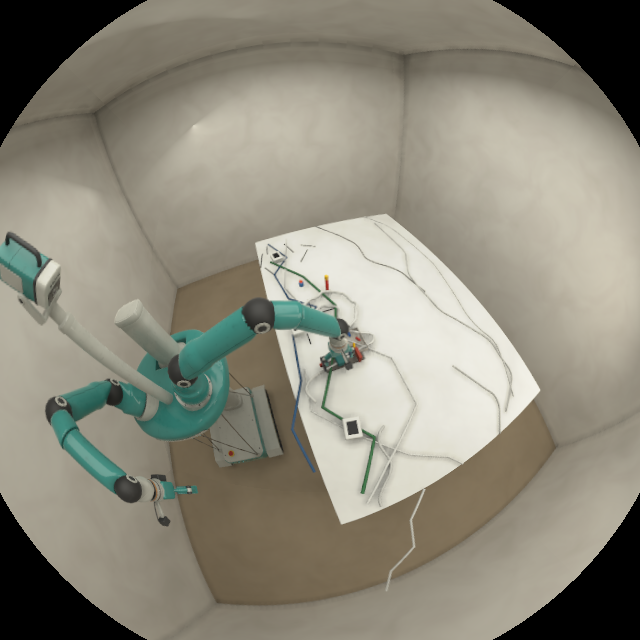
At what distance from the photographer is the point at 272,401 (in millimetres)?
1629

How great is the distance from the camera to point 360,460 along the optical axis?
2.382 feet

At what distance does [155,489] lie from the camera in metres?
0.32

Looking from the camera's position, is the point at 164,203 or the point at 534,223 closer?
the point at 534,223

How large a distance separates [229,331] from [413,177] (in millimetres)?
2787

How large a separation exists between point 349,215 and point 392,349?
227.3 cm

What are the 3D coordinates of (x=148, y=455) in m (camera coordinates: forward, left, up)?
(1.065, 1.293, -1.022)

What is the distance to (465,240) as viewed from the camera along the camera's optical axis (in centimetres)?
181.8

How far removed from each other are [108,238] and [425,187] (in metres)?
3.33

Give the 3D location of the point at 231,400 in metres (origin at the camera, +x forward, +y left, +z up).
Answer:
(1.283, 0.576, -0.524)

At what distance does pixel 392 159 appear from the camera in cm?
216.2

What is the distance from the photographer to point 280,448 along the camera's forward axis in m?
1.27

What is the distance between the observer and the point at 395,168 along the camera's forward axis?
7.462 feet

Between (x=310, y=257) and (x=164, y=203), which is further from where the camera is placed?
(x=164, y=203)

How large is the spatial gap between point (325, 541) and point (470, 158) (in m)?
3.29

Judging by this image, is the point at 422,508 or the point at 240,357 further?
the point at 240,357

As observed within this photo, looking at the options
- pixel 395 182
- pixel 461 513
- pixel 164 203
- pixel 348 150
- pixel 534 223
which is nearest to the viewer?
pixel 461 513

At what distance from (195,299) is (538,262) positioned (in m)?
3.54

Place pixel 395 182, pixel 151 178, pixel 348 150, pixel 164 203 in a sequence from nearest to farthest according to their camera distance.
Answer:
pixel 151 178
pixel 164 203
pixel 348 150
pixel 395 182

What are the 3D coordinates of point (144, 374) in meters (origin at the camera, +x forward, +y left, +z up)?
(0.771, 0.819, -0.254)

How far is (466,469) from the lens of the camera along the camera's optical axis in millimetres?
1127

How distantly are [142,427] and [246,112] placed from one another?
2.54 metres

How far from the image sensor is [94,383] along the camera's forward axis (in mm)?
439
